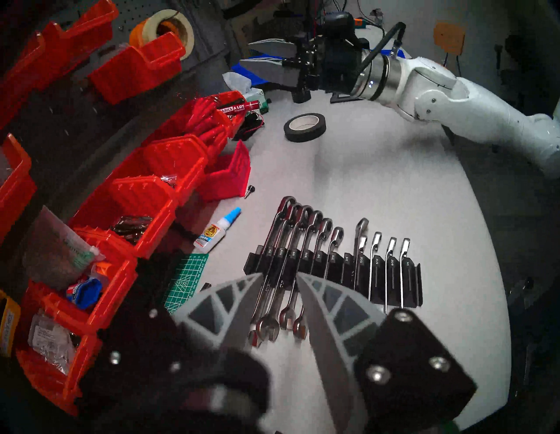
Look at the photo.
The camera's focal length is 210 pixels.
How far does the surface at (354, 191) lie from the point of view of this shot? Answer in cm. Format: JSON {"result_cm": 37.6}
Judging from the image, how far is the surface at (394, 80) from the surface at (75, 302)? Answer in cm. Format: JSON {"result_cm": 51.0}
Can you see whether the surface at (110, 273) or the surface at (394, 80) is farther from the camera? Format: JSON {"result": "surface at (394, 80)"}
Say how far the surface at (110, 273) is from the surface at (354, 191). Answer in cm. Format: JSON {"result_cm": 39.2}
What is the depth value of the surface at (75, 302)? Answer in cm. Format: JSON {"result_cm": 19.9}
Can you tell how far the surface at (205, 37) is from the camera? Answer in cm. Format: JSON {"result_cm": 56.8}
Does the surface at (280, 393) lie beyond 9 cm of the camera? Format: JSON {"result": true}
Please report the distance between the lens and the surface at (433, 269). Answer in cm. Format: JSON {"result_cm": 25.3}
